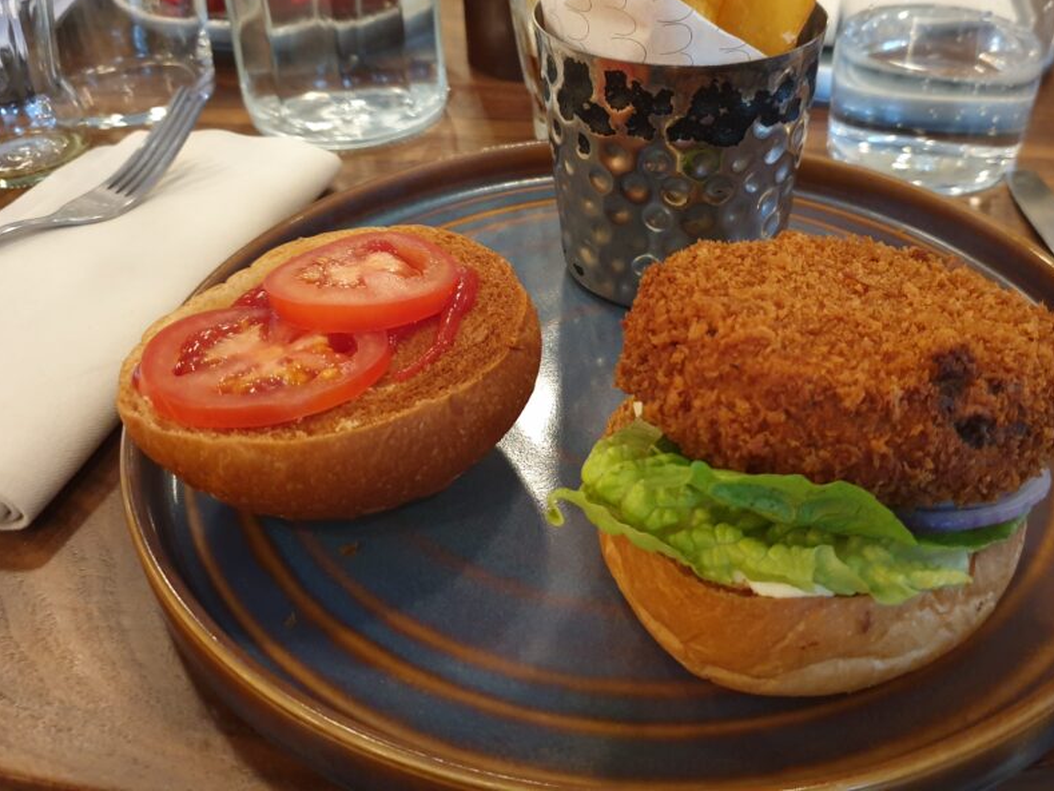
Question: Distance from camera: which is greater, the tomato slice at pixel (255, 368) or the glass of water at pixel (945, 42)? Answer in a sentence.
Answer: My answer is the glass of water.

Question: Is the distance from the camera to the surface at (791, 643) smaller than the distance from the camera to the metal chip cup at pixel (669, 152)?
Answer: Yes

Question: Depth check: is the breaded patty in front of the surface at (967, 115) from the camera's point of view?
Answer: Yes

Question: Which has the lower depth value, the surface at (689, 3) or the sesame-free bun at pixel (795, 625)? Answer in a sentence.
Answer: The sesame-free bun at pixel (795, 625) is closer.

Question: I'd like the distance from the camera to the surface at (389, 592). No need to be exact. Answer in a sentence.
Answer: It's about 33 cm away.

Question: Report the point-to-point distance between the tomato slice at pixel (255, 368) and the glass of water at pixel (945, 42). No need to be exact. Tell me briefly.
Answer: 29 cm or so.

